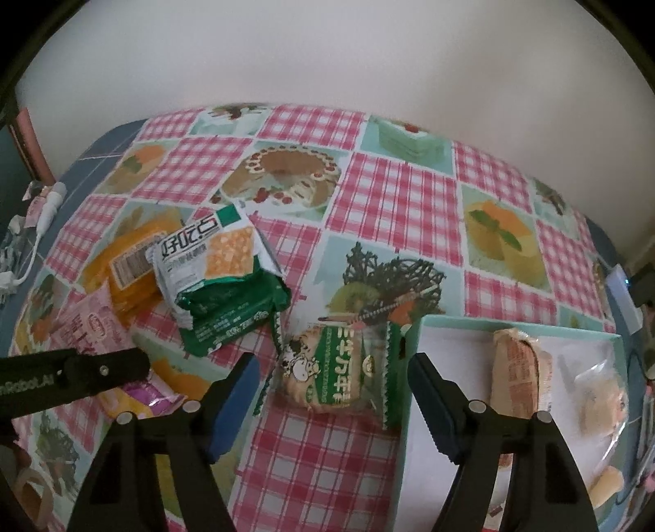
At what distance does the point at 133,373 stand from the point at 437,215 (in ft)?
0.892

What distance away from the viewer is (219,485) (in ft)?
0.349

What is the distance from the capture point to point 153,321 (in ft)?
0.506

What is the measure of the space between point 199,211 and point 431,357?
9.01 inches

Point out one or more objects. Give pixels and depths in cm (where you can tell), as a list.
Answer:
- white floor (450, 368): 14.8 cm
- tan wrapped cake roll (519, 368): 11.6 cm
- cartoon cow (303, 368): 12.1 cm
- clear-wrapped pastry (597, 393)

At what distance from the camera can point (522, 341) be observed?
0.122 meters

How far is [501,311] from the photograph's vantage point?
0.177m

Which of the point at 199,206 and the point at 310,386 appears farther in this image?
the point at 199,206

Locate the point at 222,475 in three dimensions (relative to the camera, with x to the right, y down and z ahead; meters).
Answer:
(-0.066, 0.113, 0.110)

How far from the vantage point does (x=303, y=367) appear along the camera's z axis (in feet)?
0.396

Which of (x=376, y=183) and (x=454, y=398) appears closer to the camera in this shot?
(x=454, y=398)

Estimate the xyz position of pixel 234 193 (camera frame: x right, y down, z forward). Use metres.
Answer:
(-0.093, -0.091, 0.218)

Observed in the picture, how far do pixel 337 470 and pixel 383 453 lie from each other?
2.9 centimetres

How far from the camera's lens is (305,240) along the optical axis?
7.70 inches

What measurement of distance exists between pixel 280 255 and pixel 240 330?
0.067 meters

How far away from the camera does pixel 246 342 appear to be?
154 mm

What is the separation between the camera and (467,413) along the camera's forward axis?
60mm

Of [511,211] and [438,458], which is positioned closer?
[438,458]
